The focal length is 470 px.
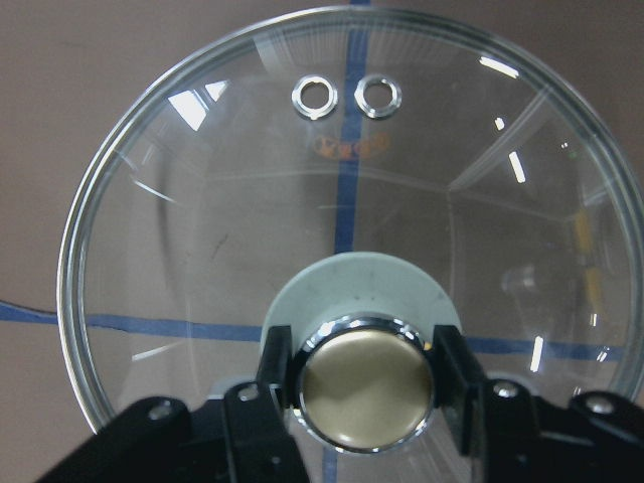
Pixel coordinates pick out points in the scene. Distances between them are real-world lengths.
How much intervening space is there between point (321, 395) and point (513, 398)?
51mm

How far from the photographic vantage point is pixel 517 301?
277 millimetres

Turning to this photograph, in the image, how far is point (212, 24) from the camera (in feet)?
0.811

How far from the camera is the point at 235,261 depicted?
0.275 metres

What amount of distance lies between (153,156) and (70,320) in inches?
4.04

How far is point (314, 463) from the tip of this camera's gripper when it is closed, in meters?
0.189

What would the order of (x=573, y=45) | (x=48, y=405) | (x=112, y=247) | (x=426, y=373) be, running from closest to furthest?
1. (x=426, y=373)
2. (x=573, y=45)
3. (x=112, y=247)
4. (x=48, y=405)

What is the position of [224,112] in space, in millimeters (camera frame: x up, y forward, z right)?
(68, 249, -56)

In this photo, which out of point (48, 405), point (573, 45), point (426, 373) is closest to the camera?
point (426, 373)

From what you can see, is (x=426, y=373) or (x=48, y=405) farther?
(x=48, y=405)

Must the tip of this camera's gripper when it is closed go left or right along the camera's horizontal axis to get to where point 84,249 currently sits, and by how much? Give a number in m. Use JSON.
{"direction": "left", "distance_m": 0.111}

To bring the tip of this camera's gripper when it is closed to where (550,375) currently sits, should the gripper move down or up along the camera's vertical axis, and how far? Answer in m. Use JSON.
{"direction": "down", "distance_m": 0.045}

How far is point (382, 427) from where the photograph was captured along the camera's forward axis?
0.431 feet

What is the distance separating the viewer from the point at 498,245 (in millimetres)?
268

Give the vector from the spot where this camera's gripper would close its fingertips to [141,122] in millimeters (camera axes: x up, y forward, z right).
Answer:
(85, 26, -86)

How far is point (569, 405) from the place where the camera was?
10.4cm

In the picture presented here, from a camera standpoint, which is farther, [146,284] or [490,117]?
[146,284]

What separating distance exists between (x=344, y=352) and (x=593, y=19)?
8.88 inches

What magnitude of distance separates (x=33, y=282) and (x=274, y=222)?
15.1 cm

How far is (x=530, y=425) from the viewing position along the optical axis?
9.6 cm

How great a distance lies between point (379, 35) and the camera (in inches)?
9.05

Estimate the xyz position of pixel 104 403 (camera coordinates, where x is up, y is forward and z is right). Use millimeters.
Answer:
(-70, 200, -96)

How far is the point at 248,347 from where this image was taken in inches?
11.38

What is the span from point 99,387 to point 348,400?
125 millimetres

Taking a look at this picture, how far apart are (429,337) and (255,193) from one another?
0.501ft

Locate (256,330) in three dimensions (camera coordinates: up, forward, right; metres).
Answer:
(-0.055, 0.285, -0.045)

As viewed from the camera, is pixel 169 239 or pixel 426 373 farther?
pixel 169 239
